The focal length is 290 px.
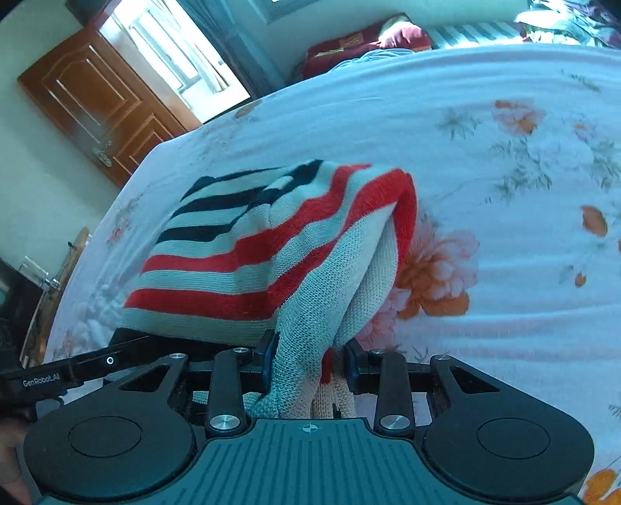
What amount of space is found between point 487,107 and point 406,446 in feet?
0.927

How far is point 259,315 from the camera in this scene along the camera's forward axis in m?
0.144

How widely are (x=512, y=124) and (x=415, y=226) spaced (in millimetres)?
141

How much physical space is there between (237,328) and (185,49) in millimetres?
4183

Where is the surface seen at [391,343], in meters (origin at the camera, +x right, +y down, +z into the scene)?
(0.044, 0.041, 0.151)

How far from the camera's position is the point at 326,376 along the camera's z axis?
0.109 metres

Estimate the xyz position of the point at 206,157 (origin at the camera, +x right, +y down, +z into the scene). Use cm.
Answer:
(-16.3, -17.4, 40.9)

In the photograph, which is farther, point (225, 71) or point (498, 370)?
point (225, 71)

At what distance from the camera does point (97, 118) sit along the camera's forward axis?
4.714 ft

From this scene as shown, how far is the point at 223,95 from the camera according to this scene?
2.944 m

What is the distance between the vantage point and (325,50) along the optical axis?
3.930 feet

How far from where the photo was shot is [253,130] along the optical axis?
38.5cm

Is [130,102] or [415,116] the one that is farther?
[130,102]

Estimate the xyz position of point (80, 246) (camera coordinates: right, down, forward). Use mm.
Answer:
(-1400, -134, 1348)

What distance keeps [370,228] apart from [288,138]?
24.3 cm

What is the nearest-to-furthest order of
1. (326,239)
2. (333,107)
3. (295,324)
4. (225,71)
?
(295,324), (326,239), (333,107), (225,71)

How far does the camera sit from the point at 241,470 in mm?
43

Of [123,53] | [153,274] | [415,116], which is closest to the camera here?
[153,274]

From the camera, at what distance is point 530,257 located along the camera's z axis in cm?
13.2

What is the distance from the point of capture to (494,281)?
0.453 feet

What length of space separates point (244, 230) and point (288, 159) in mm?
140

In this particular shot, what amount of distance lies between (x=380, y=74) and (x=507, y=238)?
301 millimetres

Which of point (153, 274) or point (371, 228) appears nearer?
point (371, 228)
